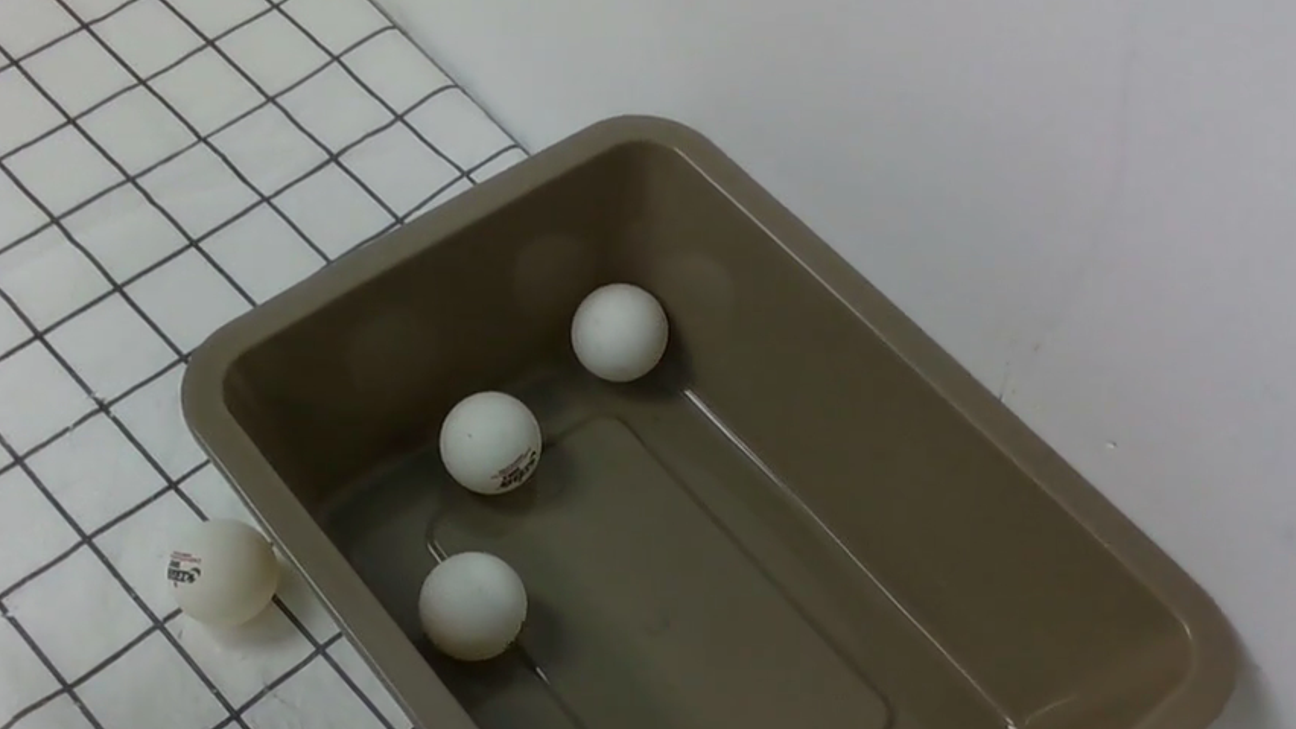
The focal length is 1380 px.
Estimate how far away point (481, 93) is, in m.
0.675
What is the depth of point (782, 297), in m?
0.524
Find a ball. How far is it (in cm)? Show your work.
Pixel: (473, 604)
Endpoints: (447, 655), (496, 557)
Size in the image = sqrt((496 - 447)^2 + (655 - 557)^2) = 110 px
Physical size: about 4.1 cm
Distance from the camera = focal length * physical size / size in the image = 1380 * 4.1 / 110 = 51.4 cm
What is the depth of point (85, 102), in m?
0.670
